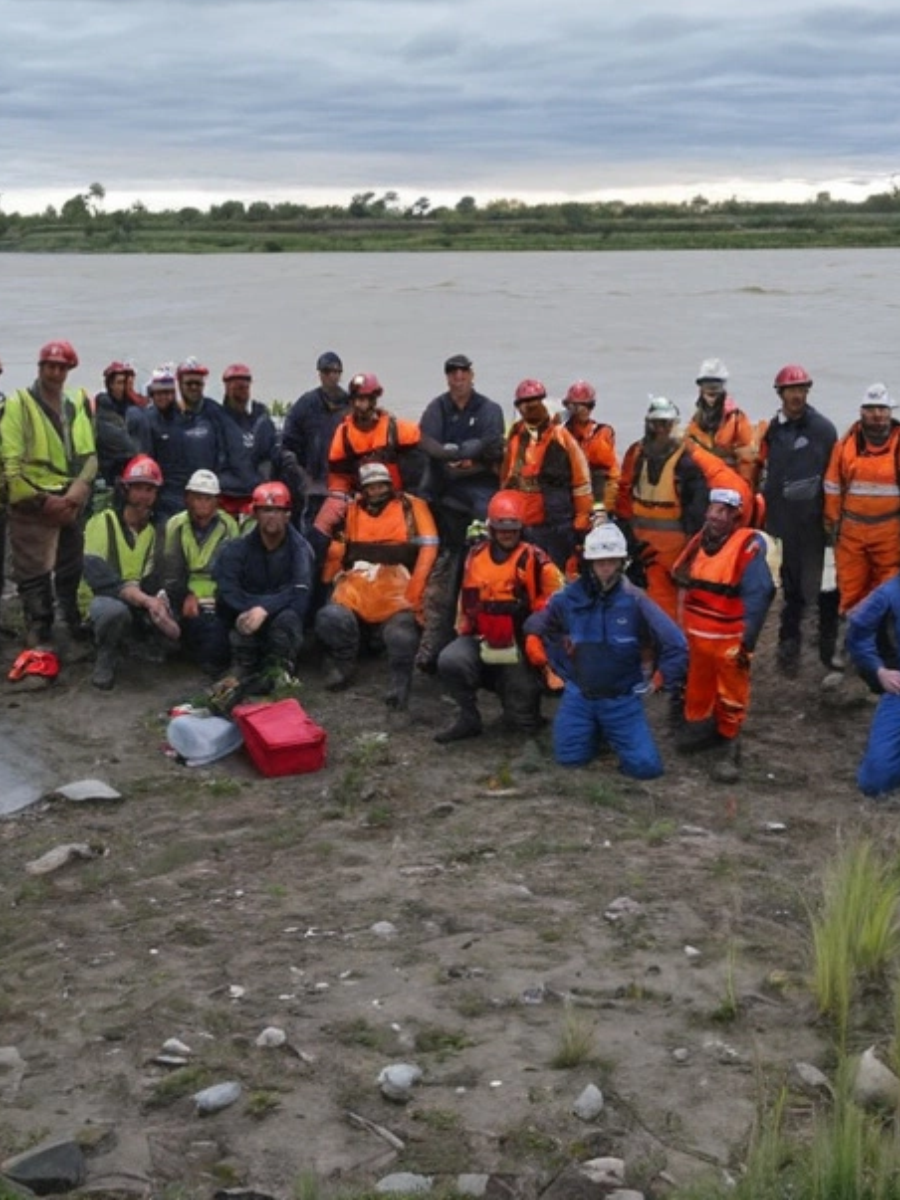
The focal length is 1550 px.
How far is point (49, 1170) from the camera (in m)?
4.299
